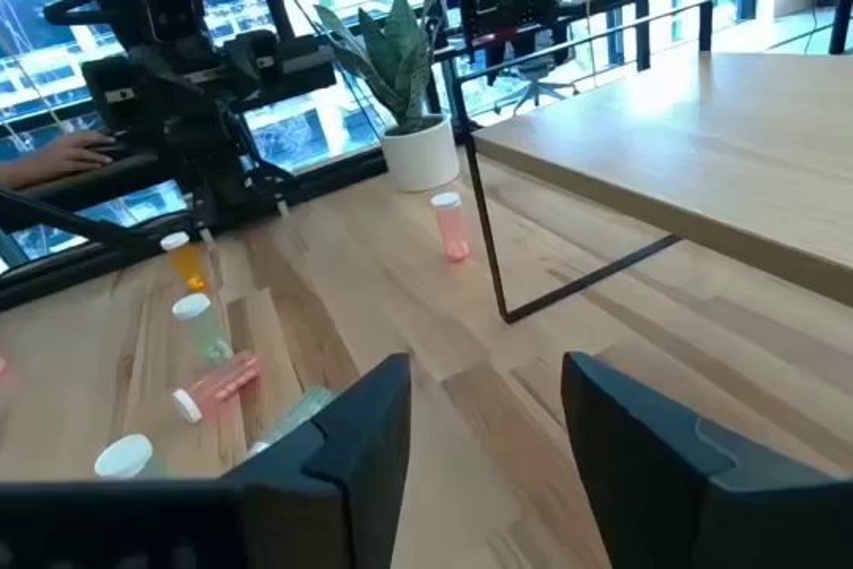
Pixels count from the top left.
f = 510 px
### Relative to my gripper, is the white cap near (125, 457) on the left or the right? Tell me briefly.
Left.

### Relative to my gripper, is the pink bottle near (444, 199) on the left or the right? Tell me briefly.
Left.

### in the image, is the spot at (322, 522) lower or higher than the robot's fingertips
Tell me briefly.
The spot at (322, 522) is lower in the image.

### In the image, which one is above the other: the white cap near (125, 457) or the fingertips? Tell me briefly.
The fingertips appear above the white cap near (125, 457) in the image.

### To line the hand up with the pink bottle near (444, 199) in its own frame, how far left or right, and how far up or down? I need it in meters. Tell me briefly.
It's 0.013 meters left and 0.037 meters down.

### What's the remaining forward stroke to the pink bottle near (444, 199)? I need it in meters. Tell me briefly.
0.385 meters more.

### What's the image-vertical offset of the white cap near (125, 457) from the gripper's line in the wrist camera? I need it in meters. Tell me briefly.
Nudge it 0.119 meters down.

